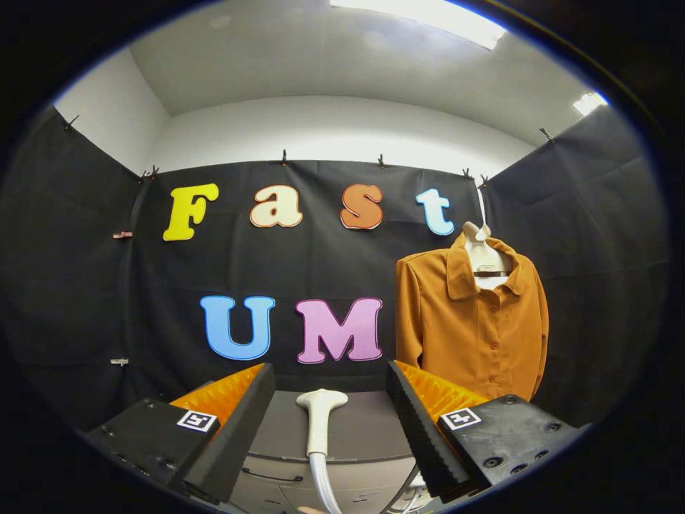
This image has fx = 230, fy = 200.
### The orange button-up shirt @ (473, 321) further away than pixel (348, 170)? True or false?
False

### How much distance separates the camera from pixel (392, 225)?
1.043m

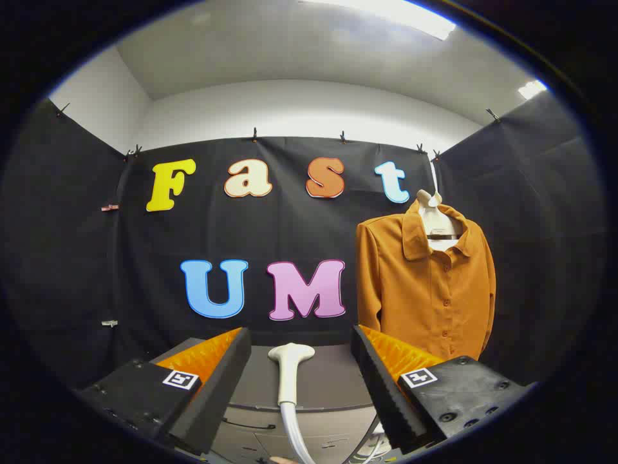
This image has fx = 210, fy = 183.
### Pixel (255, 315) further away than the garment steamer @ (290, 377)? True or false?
True

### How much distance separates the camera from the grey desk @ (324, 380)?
0.339m

